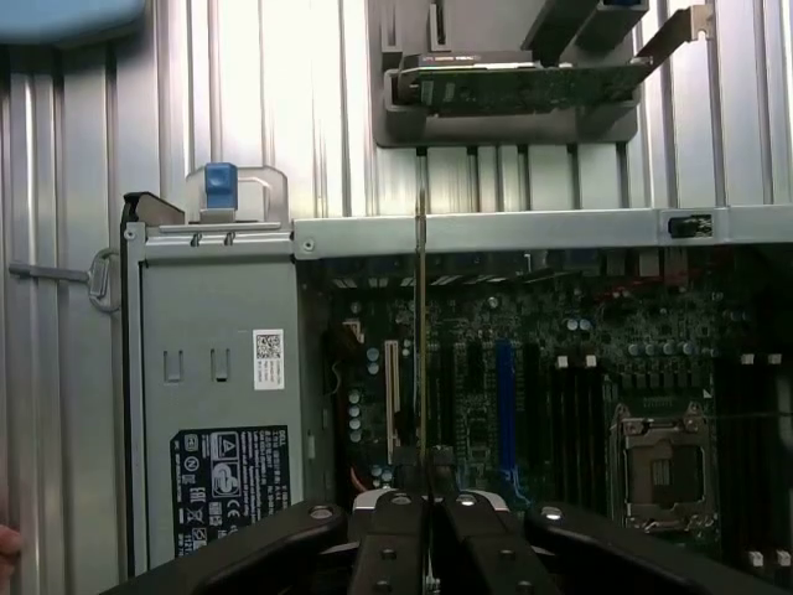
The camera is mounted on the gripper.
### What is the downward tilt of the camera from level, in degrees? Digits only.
87

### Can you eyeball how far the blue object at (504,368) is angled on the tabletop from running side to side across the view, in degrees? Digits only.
90

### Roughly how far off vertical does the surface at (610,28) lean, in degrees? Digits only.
5

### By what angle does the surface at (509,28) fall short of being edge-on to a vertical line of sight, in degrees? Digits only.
90

